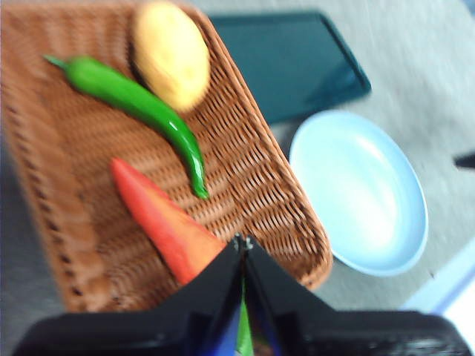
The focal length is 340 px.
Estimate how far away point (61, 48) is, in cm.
29.2
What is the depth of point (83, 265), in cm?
21.3
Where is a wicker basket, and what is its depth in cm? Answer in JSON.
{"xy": [64, 135], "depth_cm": 27.9}
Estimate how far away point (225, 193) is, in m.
0.324
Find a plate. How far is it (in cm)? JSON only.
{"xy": [358, 179], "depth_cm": 42.3}
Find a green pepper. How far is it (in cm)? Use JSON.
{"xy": [90, 76], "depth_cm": 28.2}
